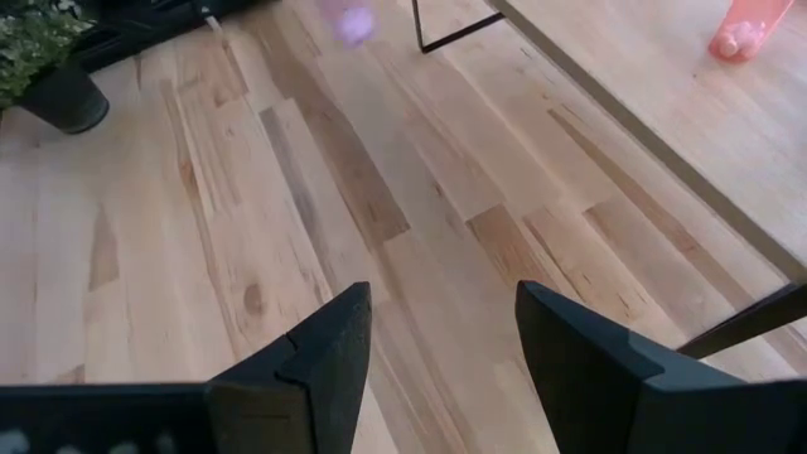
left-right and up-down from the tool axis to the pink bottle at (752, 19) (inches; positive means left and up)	-6, 3
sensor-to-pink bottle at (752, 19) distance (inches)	8
